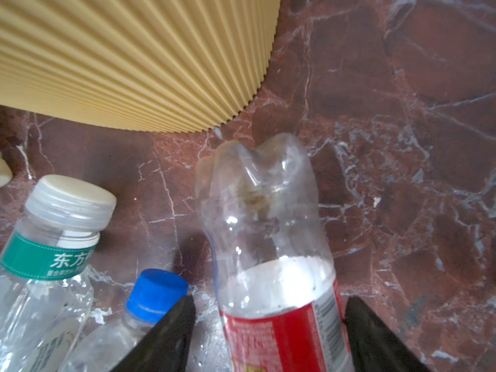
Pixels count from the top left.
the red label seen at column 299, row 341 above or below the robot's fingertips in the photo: Below
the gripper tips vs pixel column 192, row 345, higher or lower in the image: Higher
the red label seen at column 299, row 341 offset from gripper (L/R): Right: 1.3 cm
